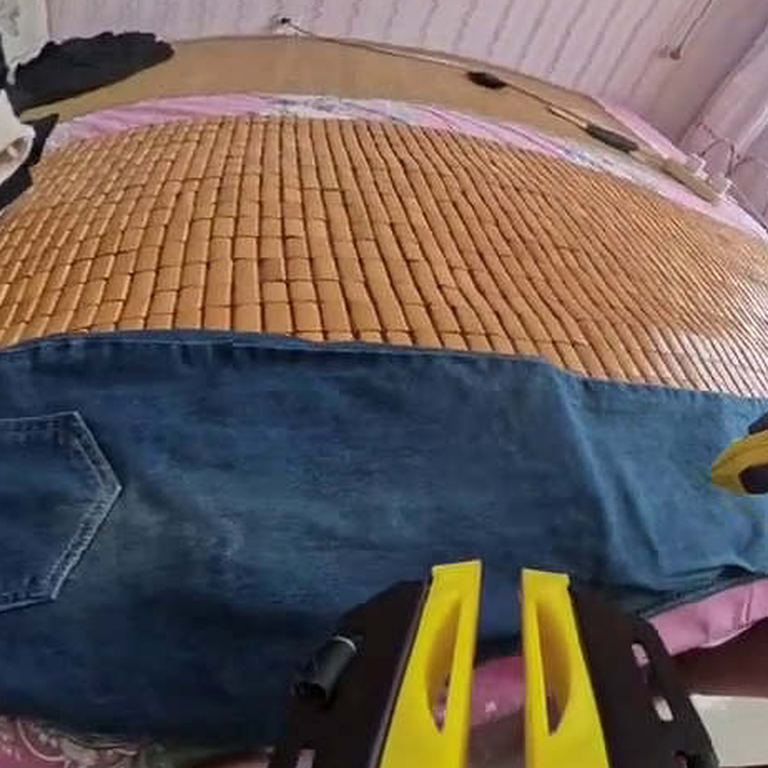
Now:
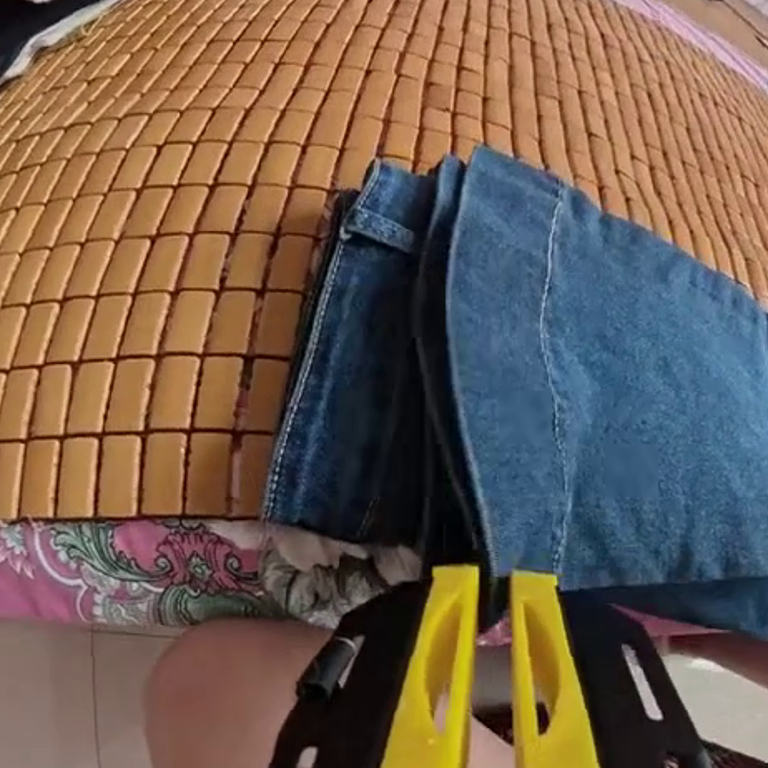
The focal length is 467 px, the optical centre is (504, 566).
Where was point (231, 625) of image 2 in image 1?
out of view
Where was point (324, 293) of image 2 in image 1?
moved
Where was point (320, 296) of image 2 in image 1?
moved
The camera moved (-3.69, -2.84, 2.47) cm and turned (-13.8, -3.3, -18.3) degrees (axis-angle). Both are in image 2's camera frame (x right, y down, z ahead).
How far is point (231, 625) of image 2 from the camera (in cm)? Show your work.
Same point in image 1: out of view, so can't triangulate
Depth by eye ≈ 22.5 cm
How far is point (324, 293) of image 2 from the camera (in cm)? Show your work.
Same point in image 1: it moved, so can't triangulate
Depth by eye ≈ 19.1 cm
